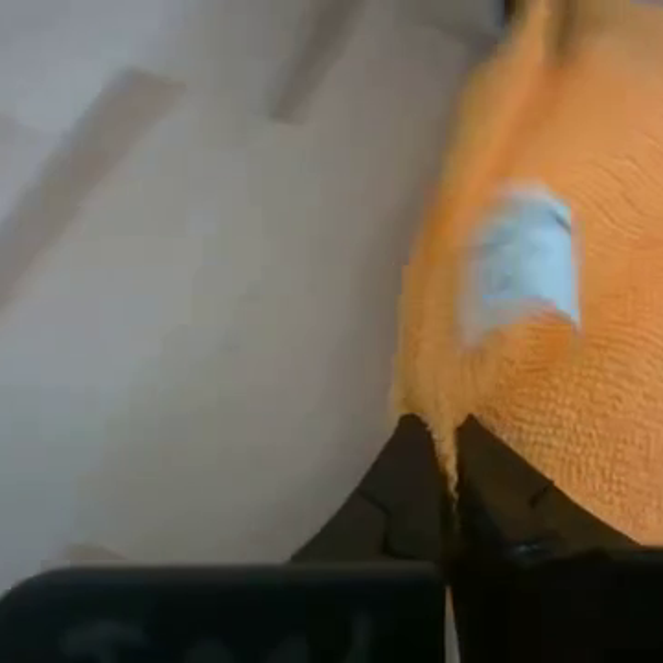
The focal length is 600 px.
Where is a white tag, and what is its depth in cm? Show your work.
Pixel: (523, 262)
Opposite edges: (466, 267), (573, 254)
Span in the image = sqrt((573 - 466)^2 + (267 - 254)^2) = 108 px
True span ≈ 2.1 cm
Depth = focal length * true span / span in the image = 600 * 2.1 / 108 = 11.7 cm
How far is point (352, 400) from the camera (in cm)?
11.3
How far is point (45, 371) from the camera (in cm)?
10.7
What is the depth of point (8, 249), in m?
0.116
